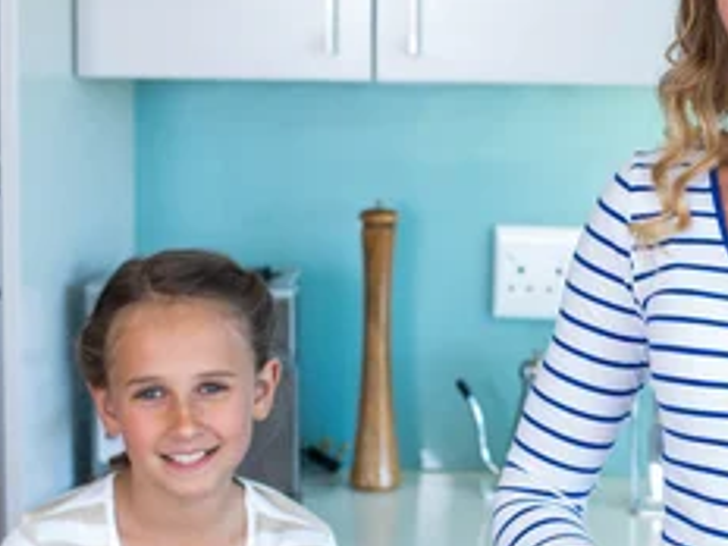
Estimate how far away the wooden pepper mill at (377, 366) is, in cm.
311.1
